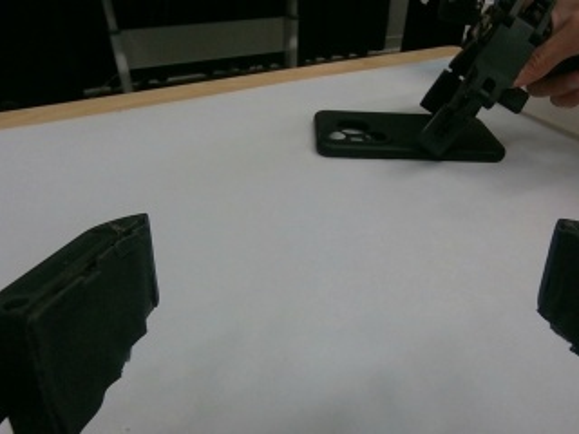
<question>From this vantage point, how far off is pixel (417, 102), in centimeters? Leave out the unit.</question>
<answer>42.8</answer>
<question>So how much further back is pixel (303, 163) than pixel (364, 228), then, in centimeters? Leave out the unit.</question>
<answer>6.3</answer>
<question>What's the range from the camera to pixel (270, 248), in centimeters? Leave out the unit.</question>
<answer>23.8</answer>
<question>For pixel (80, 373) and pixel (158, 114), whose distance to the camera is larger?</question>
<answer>pixel (158, 114)</answer>
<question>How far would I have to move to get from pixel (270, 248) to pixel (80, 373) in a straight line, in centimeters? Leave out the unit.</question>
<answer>17.3</answer>
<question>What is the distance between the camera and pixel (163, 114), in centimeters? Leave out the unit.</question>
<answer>38.7</answer>
